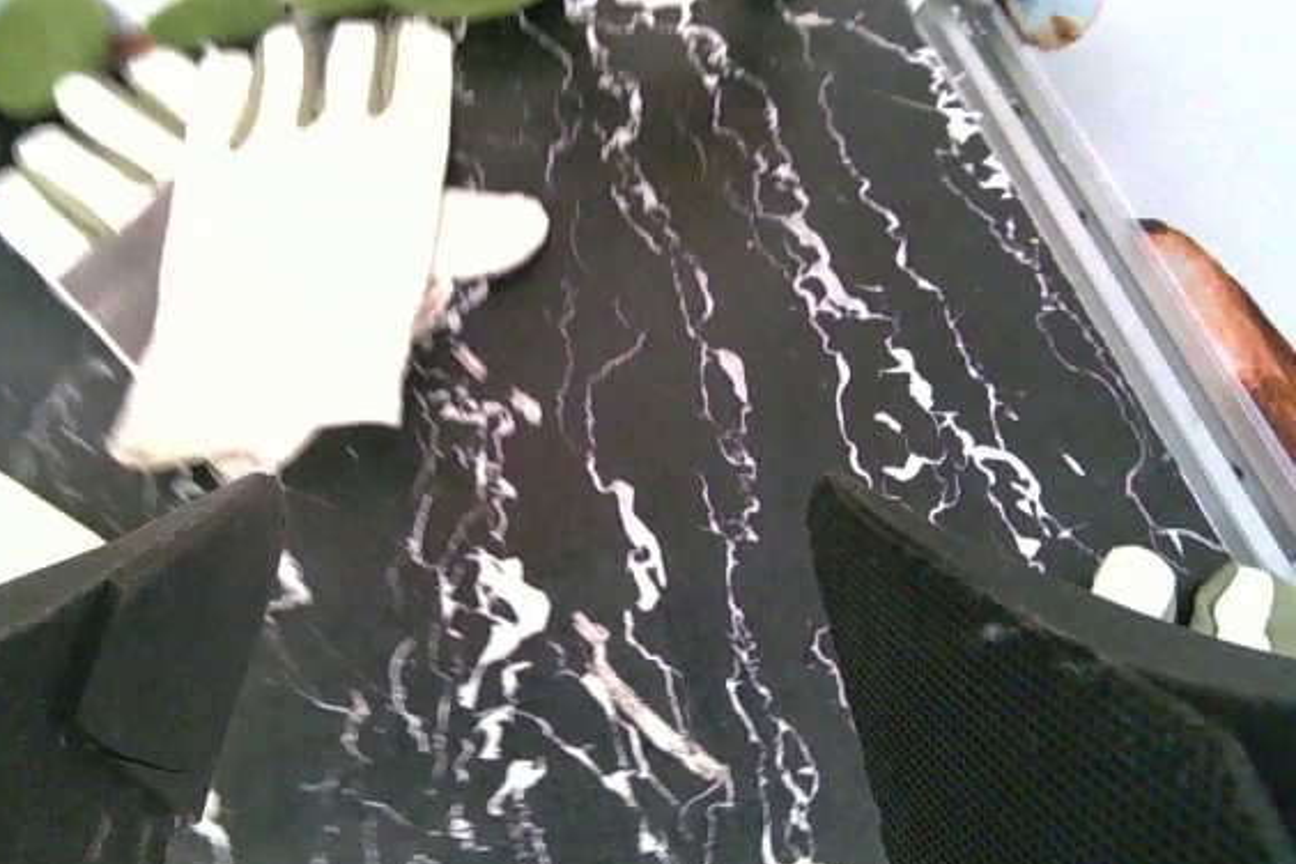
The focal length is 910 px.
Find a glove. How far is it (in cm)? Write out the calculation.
Location: (217, 279)
Endpoints: (91, 325), (447, 137)
Span in the image = sqrt((447 - 91)^2 + (325 - 137)^2) = 403 px
True span: about 18.8 cm
Distance from the camera = focal length * true span / span in the image = 910 * 18.8 / 403 = 42.5 cm
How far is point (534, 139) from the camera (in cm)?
45.0
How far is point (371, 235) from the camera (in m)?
0.401
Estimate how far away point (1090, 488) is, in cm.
33.9
